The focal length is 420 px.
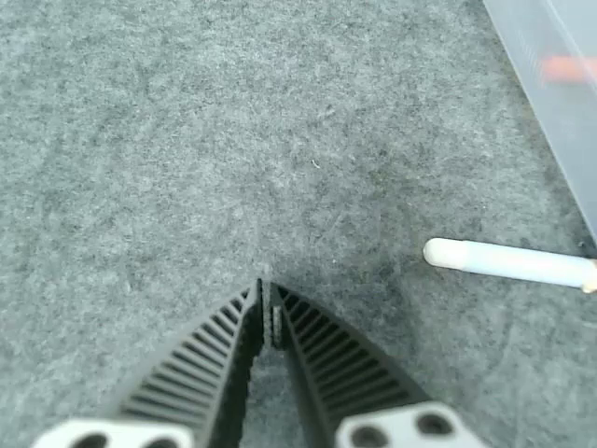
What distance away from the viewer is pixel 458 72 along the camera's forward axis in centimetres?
20.7

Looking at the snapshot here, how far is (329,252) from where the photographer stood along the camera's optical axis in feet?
0.550

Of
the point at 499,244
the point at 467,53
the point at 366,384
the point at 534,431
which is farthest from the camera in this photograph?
the point at 467,53

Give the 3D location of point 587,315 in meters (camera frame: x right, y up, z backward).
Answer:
(0.116, -0.036, -0.169)

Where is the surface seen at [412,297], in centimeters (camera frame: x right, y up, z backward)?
(4.5, -2.8, -16.4)

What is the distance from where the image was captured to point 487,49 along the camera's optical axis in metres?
0.214

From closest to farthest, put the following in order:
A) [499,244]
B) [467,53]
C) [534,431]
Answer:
[534,431], [499,244], [467,53]

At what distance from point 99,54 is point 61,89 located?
0.024m

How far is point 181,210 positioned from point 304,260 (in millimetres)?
53

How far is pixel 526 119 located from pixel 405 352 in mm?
127

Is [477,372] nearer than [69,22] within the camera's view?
Yes

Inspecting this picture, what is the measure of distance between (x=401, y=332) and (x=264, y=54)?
0.139m

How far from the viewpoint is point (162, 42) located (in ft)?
0.643

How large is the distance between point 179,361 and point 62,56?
16.2 cm

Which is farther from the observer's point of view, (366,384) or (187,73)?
(187,73)

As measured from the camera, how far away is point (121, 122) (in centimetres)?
17.9

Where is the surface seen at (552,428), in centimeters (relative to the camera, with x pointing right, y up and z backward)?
(9.2, -7.4, -15.2)

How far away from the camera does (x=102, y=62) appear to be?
0.619ft

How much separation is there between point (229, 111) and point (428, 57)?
4.05 inches

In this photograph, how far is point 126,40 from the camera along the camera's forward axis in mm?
194

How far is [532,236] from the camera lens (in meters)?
0.179

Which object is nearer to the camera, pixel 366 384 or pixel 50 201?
pixel 366 384

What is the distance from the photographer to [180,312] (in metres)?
0.153
